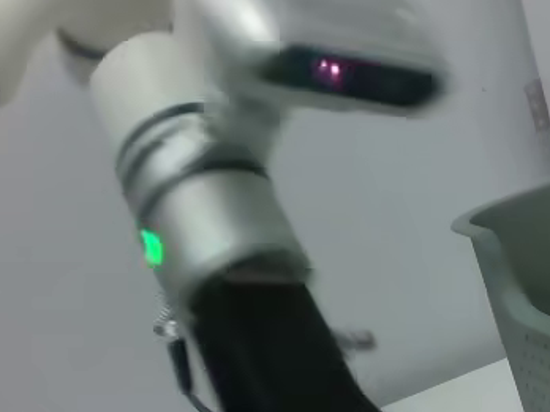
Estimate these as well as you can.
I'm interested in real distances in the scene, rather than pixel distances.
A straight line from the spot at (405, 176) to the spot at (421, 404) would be 8.0in long.
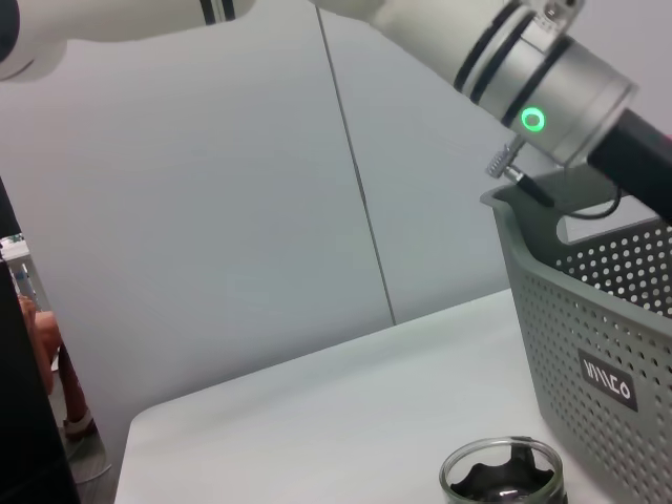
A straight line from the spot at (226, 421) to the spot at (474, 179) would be 17.4in long.
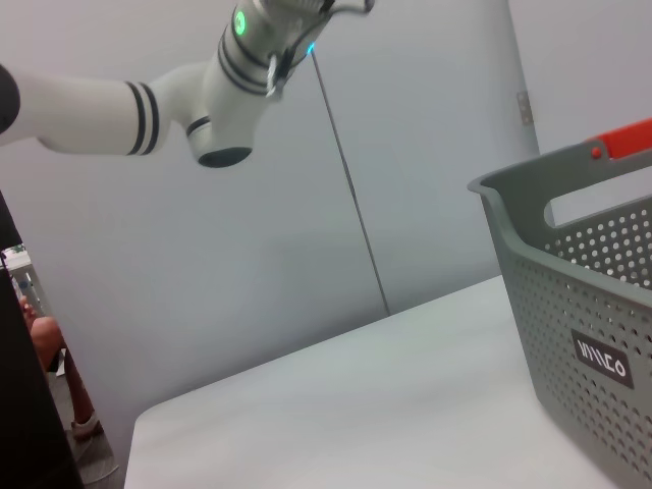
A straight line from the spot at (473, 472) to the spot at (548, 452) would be 2.2in long.
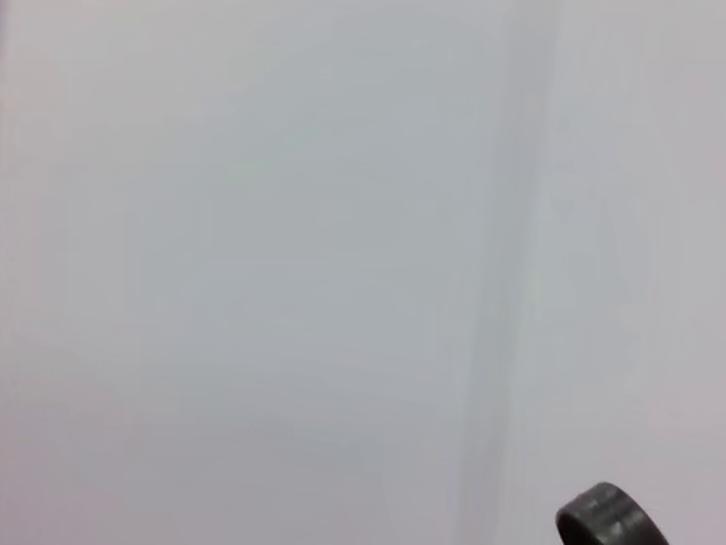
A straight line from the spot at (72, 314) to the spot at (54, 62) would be 7.6in long.
